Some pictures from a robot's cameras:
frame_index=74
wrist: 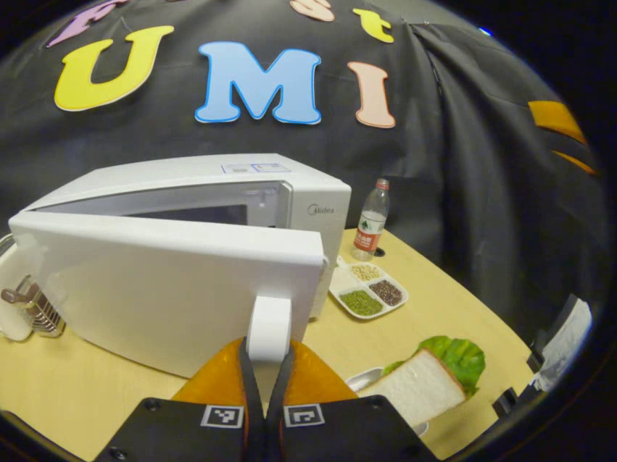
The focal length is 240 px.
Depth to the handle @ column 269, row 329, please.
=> approximately 4.4 inches
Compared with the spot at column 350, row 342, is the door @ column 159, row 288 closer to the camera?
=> yes
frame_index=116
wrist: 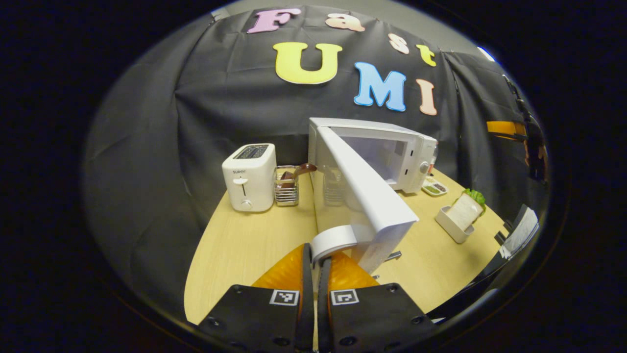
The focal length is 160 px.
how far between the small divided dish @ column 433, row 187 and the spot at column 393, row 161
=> approximately 11.8 inches
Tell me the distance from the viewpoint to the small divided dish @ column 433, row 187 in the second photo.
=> approximately 24.1 inches
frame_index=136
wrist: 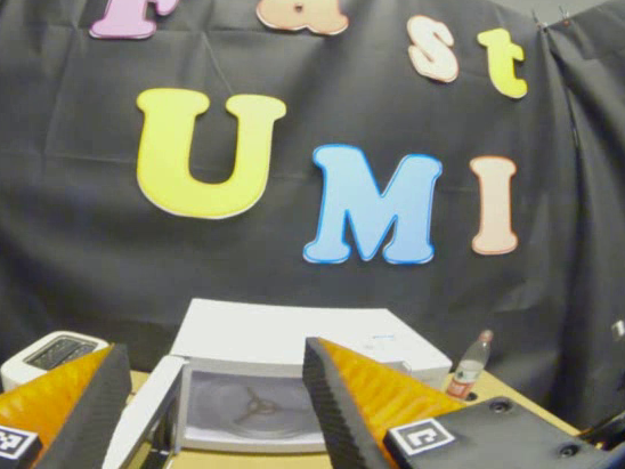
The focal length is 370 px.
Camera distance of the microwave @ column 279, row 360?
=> approximately 19.6 inches
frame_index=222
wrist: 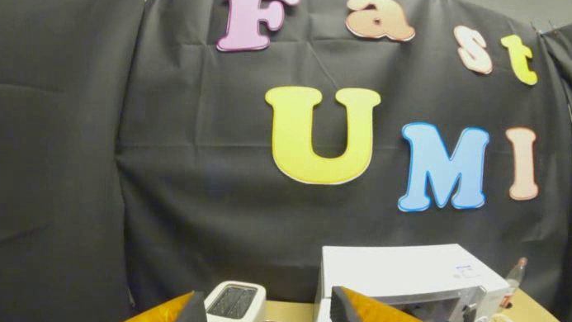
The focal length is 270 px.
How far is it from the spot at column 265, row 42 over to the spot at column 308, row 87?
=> approximately 9.6 inches
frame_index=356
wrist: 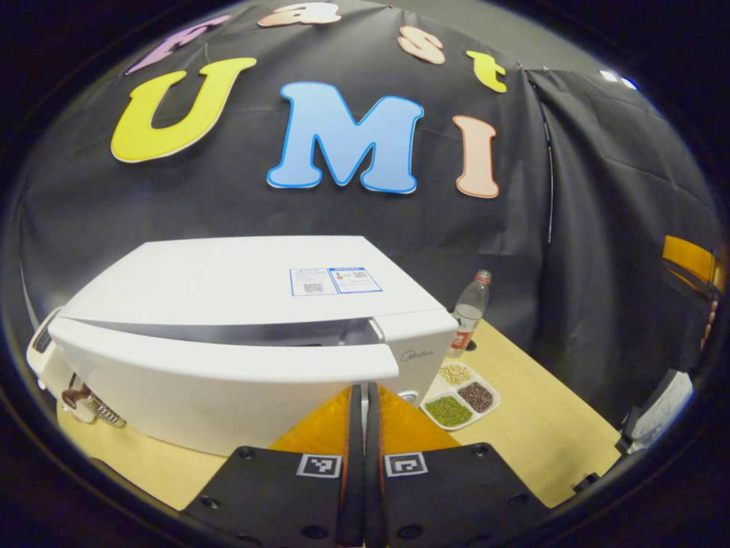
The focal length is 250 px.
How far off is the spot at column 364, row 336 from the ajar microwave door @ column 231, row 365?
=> approximately 4.6 inches
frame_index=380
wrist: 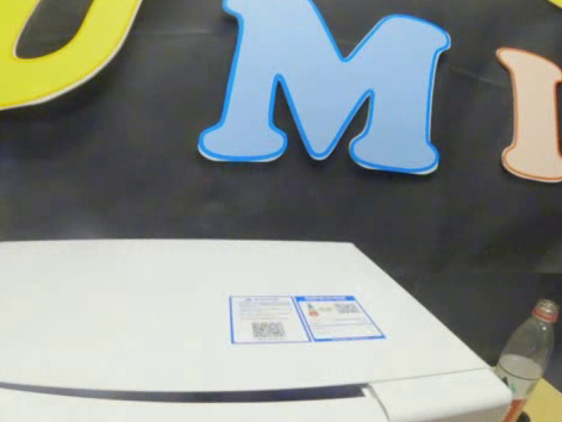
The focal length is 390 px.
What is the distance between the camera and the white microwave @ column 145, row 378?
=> approximately 6.2 inches
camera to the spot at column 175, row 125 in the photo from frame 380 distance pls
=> approximately 19.0 inches
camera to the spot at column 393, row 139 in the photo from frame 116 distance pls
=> approximately 17.7 inches
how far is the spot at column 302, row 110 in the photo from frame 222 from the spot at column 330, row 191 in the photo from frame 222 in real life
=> approximately 11.4 inches
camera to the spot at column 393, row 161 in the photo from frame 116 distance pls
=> approximately 22.7 inches
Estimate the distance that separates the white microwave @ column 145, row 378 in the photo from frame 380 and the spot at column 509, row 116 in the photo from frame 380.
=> approximately 27.2 inches
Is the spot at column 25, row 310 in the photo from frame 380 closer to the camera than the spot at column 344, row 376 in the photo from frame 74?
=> yes
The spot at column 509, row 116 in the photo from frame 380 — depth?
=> approximately 22.8 inches
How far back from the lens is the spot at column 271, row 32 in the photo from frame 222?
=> approximately 32.9 inches
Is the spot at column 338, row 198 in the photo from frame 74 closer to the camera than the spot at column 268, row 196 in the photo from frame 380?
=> yes
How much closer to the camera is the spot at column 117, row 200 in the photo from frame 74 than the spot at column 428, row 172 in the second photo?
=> 20.9 inches
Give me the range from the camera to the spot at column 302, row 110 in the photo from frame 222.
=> approximately 31.4 inches
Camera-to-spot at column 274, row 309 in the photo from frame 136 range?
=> approximately 28.3 inches
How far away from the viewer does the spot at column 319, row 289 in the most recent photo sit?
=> approximately 10.8 inches
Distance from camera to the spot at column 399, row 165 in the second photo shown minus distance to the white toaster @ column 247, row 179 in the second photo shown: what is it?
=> approximately 6.1 inches
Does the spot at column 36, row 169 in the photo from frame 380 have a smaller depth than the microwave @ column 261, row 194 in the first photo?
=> no
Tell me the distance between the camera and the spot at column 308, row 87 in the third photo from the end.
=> approximately 31.8 inches
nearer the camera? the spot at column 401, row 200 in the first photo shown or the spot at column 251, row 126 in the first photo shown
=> the spot at column 251, row 126 in the first photo shown
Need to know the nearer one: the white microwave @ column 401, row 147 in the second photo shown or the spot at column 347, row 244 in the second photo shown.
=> the spot at column 347, row 244 in the second photo shown
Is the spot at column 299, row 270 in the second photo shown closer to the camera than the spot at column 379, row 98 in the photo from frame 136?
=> yes
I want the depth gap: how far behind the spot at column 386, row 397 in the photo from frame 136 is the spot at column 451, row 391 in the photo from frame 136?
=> approximately 26.2 inches
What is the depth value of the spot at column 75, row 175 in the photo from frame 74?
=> approximately 13.0 inches
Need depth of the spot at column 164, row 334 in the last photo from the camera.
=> approximately 7.9 inches
